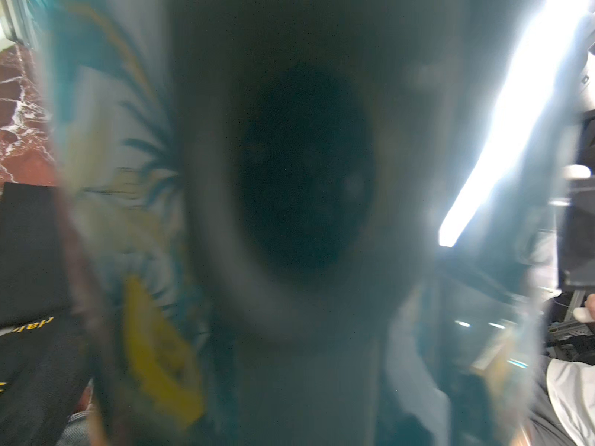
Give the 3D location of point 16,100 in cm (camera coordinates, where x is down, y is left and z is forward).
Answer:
(-21.2, 52.1, 47.4)

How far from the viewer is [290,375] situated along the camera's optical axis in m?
0.048

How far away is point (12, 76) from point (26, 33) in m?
0.157

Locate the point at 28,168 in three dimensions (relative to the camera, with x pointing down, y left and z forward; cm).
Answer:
(-8.5, 44.5, 42.2)

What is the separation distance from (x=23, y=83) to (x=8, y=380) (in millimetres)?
558

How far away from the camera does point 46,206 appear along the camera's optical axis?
0.400 metres

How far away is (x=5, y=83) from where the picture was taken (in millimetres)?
482

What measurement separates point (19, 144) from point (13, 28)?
328mm

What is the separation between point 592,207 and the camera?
6.6 centimetres

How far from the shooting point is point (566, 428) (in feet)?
2.496

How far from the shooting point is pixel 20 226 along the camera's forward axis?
373 millimetres

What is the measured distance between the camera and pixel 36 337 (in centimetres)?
25.6

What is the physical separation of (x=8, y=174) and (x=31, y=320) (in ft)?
0.767

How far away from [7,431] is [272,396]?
280 millimetres

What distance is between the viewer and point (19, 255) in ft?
1.169

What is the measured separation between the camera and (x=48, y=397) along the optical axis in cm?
22.1

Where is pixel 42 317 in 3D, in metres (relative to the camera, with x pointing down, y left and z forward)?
(0.116, 0.334, 0.335)

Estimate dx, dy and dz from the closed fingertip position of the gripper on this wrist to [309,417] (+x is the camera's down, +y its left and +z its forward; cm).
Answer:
(-1.3, 0.0, -4.4)

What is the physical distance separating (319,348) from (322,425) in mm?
31
